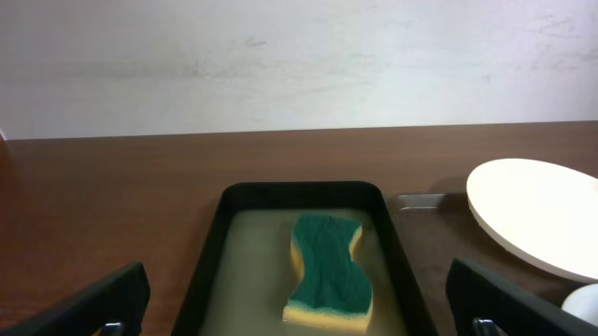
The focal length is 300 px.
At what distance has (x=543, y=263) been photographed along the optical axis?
0.964 ft

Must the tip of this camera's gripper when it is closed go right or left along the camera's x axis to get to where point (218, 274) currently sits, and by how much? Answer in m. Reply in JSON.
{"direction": "left", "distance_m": 0.080}

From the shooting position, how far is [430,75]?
1.915ft

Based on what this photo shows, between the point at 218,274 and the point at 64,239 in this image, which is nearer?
the point at 218,274

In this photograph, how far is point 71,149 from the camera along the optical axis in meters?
0.562

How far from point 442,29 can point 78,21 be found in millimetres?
631

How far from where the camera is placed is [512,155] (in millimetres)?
521

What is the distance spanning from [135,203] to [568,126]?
0.825 metres

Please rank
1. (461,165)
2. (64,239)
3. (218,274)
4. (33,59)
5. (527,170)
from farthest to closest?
(33,59)
(461,165)
(527,170)
(64,239)
(218,274)

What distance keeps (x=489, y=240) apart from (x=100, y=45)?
0.663 meters

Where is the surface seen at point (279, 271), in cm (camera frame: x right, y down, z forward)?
(-2.0, 10.3, 30.5)

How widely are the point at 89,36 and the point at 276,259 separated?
508 millimetres

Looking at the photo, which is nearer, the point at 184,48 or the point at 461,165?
the point at 461,165

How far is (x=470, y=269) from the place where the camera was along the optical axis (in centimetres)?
8.4

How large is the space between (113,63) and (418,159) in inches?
22.23

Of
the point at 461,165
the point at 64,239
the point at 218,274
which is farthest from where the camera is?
the point at 461,165

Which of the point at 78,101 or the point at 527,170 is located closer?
the point at 527,170

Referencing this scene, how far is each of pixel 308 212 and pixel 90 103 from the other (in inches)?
19.29

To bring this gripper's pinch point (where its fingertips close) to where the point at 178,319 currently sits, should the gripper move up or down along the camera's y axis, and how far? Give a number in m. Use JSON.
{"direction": "down", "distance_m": 0.078}

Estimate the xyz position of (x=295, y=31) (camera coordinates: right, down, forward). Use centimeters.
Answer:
(-0.7, -24.2, 53.1)

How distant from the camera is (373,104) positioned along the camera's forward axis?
607 millimetres

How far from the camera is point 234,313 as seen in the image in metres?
0.264

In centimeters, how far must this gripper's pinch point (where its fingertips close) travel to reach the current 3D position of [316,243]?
20.9

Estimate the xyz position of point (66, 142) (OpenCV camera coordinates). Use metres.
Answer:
(-0.459, -0.052, 0.592)

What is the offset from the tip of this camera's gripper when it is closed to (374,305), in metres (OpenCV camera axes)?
(0.068, 0.089, 0.175)

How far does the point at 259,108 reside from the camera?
0.599 metres

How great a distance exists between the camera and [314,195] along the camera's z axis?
0.382 metres
